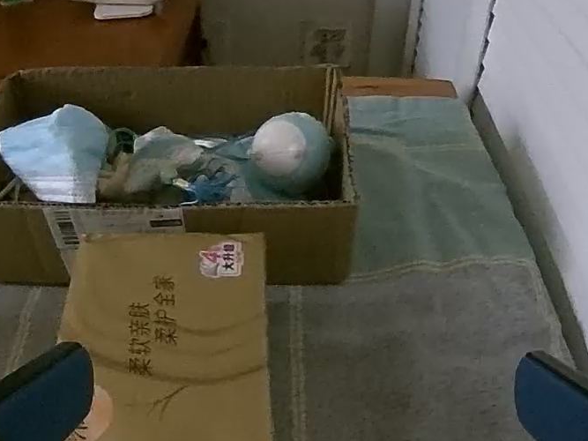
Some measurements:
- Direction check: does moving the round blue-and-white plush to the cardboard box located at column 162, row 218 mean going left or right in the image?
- left
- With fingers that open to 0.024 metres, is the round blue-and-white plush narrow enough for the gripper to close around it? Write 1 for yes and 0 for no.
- 0
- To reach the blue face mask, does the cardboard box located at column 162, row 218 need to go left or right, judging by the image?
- left
